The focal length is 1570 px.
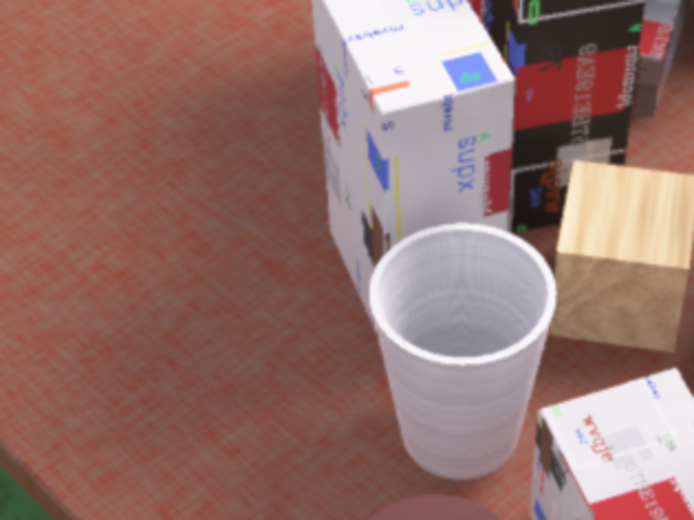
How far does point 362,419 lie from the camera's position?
28.45 inches

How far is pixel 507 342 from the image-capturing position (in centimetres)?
69.7

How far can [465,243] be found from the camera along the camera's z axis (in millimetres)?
672

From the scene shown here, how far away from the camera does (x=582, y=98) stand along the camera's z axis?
0.74 meters

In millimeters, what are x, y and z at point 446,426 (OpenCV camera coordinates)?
(42, 70, 661)

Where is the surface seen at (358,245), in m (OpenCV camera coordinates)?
(0.005, -0.007, 0.743)

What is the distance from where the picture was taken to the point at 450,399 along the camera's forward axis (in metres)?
0.64

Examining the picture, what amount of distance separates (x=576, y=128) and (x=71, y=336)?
0.26 m

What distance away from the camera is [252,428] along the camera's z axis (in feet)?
2.37

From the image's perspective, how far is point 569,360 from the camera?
29.15 inches

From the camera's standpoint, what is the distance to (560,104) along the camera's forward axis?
2.420 ft
